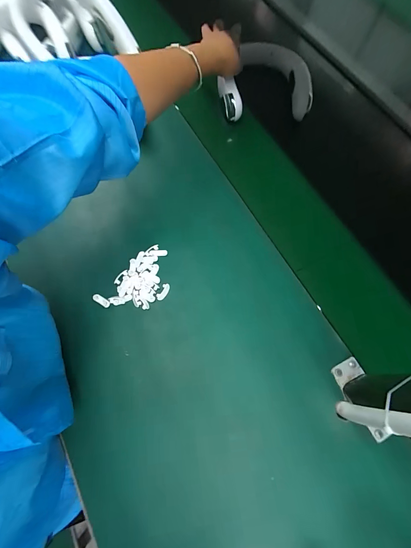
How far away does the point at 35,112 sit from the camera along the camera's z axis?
23.6 centimetres

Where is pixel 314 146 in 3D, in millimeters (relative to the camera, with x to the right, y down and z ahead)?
(393, -460, 954)

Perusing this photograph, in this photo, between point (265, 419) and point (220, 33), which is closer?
point (265, 419)

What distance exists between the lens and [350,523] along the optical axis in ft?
1.013

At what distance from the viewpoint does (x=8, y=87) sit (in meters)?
0.233

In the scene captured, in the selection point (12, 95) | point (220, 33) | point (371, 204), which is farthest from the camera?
point (371, 204)

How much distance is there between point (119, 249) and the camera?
1.733ft

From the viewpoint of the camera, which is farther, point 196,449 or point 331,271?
point 331,271

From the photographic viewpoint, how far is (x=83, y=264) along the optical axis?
0.534 metres

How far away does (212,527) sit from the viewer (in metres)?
0.309

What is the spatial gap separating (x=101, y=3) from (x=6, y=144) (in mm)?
502

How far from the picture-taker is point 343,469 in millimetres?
331

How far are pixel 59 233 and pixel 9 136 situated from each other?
0.315 m

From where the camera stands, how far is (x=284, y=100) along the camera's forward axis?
647mm

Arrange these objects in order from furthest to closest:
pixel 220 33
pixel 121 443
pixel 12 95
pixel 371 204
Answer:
pixel 371 204 > pixel 220 33 > pixel 121 443 > pixel 12 95

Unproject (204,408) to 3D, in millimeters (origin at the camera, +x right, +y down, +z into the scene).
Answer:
(-2, 196, 385)

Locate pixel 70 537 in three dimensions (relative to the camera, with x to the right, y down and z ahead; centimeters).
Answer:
(-26.1, 50.8, 50.9)

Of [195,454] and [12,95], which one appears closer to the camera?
[12,95]

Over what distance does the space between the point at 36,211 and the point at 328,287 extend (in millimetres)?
547

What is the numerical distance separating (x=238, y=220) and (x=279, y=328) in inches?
8.45

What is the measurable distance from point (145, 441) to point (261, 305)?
0.820 feet

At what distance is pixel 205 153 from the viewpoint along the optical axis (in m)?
0.501

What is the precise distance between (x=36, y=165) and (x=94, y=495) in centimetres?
37.5
